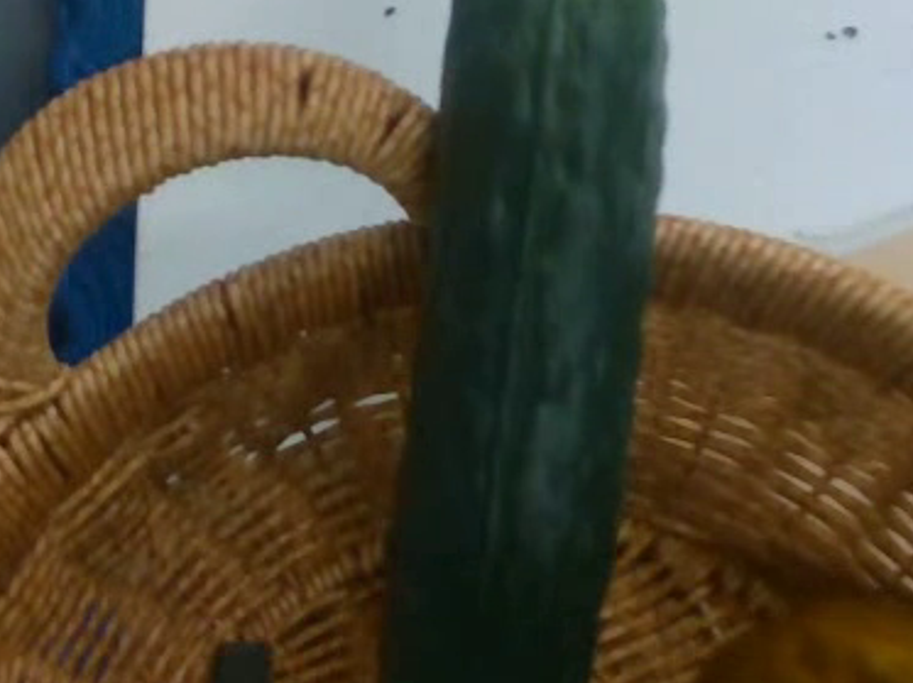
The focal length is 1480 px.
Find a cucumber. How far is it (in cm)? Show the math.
Pixel: (551, 79)
Endpoints: (417, 360), (633, 384)
Span in pixels = sqrt((633 - 417)^2 + (384 - 360)^2) = 217 px
True span ≈ 3.6 cm
Depth = focal length * true span / span in pixels = 1480 * 3.6 / 217 = 24.6 cm
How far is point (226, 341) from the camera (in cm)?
28.9
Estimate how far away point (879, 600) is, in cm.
28.8
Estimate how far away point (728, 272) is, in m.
0.270
